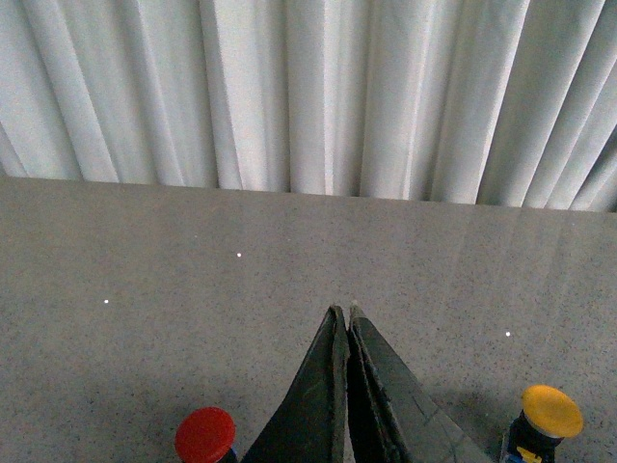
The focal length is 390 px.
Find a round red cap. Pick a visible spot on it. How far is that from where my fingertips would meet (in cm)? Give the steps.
Where the fingertips would meet: pixel (341, 318), depth ~ 10.2 cm
Round red cap: pixel (206, 434), depth ~ 24.4 cm
Forward = object depth - fingertip depth = 24.4 - 10.2 = 14.2 cm
Right of the fingertips ~ -7.4 cm
Down from the fingertips ~ 10.5 cm
Total distance = sqrt(forward**2 + right**2 + down**2) = sqrt(14.2**2 + (-7.4)**2 + 10.5**2) = 19.1 cm
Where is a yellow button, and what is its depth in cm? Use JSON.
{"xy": [549, 409], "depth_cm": 26.0}
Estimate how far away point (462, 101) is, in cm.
60.3
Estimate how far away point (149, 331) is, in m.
0.422
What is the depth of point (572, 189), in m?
0.664
